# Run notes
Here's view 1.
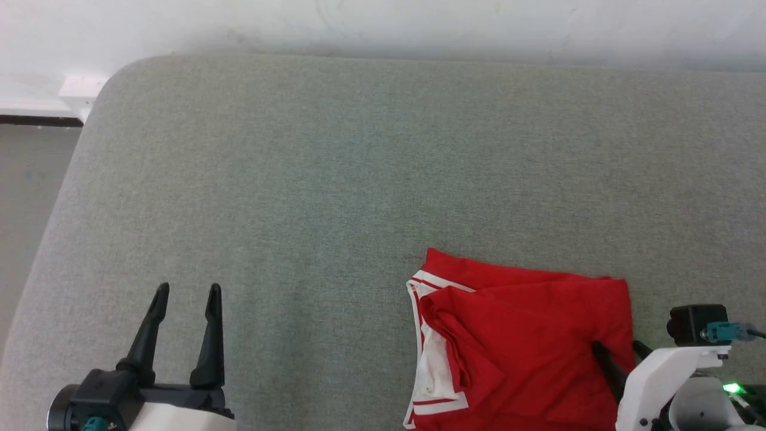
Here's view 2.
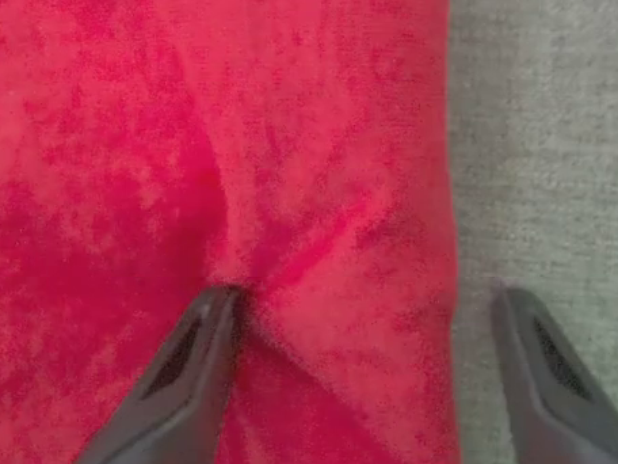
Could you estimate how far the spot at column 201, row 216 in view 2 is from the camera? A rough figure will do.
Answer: The picture puts the spot at column 201, row 216 in view 2 at a depth of 0.11 meters.
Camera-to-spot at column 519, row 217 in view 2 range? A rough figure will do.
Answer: Judging by eye, the spot at column 519, row 217 in view 2 is 0.10 meters from the camera.
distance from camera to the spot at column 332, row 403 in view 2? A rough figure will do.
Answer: From the lens, the spot at column 332, row 403 in view 2 is about 0.10 meters away.
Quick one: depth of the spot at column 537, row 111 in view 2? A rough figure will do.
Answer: The estimated depth of the spot at column 537, row 111 in view 2 from the camera is 0.10 meters.
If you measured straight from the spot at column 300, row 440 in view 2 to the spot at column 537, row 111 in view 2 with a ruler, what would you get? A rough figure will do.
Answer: Going straight from the spot at column 300, row 440 in view 2 to the spot at column 537, row 111 in view 2 covers 0.06 meters.
